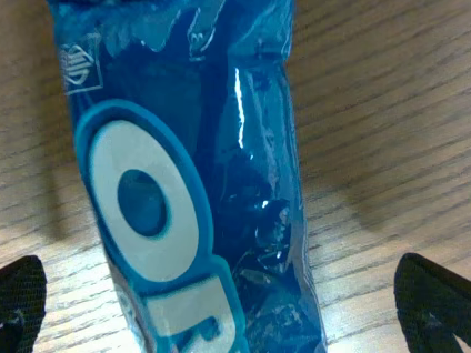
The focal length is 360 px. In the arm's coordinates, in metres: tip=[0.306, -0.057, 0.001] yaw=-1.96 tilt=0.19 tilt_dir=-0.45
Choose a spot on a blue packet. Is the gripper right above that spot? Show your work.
Blue packet: at (172, 20)
Going straight down, the gripper lands at: (214, 254)
Gap right in the image ≈ -0.007 m
Gap up in the image ≈ 0.062 m
Image right, in the arm's axes = (cos(yaw), sin(yaw)) = (cos(-1.96), sin(-1.96)) = (-0.379, -0.925)
Image up, in the arm's axes = (-sin(yaw), cos(yaw)) = (0.925, -0.379)
Move = gap right × image right + gap up × image up = -0.007 × (-0.379, -0.925) + 0.062 × (0.925, -0.379) = (0.060, -0.017) m
Goal = tip + move = (0.306, -0.057) + (0.060, -0.017) = (0.366, -0.074) m
Distance to move = √(0.060² + (-0.017)²) = 0.062 m
Lined up (within 0.02 m)? 0.062 ≥ 0.02, so no
